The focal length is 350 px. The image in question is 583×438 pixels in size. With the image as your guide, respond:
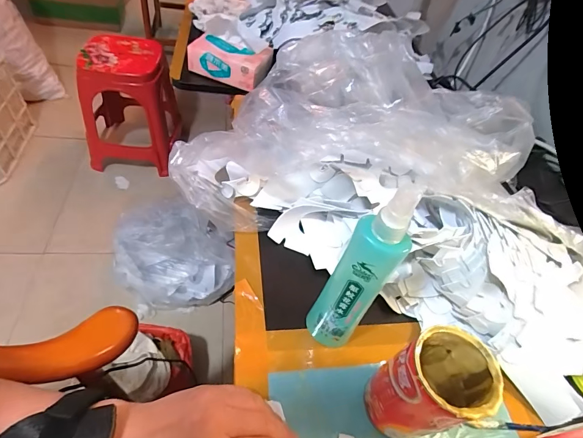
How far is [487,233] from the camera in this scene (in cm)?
35.7

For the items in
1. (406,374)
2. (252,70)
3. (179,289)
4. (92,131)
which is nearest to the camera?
(406,374)

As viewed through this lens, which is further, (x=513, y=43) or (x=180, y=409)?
(x=513, y=43)

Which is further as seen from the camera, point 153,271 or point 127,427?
point 153,271

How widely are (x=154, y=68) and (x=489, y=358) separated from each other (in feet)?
4.554

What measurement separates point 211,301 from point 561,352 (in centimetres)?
101.9

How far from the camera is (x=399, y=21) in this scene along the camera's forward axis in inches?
27.86

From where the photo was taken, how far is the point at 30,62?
1.488 meters

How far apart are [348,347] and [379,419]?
0.077 m

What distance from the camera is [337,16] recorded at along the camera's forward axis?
0.646 m

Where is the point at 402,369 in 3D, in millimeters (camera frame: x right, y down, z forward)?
(86, 117, 269)

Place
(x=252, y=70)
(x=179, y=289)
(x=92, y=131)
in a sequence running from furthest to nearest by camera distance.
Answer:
(x=92, y=131) > (x=179, y=289) > (x=252, y=70)

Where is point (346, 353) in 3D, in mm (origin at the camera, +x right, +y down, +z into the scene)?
(59, 144, 370)

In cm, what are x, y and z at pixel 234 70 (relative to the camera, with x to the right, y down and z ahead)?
(-10.3, -27.1, 63.1)

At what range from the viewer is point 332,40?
0.482 metres

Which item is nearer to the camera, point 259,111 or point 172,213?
point 259,111

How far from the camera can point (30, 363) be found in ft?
1.245

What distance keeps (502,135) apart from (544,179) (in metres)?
0.313

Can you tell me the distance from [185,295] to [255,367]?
855 mm

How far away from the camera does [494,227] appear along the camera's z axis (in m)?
0.369

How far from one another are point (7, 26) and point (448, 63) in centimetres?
161.1

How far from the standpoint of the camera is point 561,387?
0.334 m

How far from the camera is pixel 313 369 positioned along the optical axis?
353mm
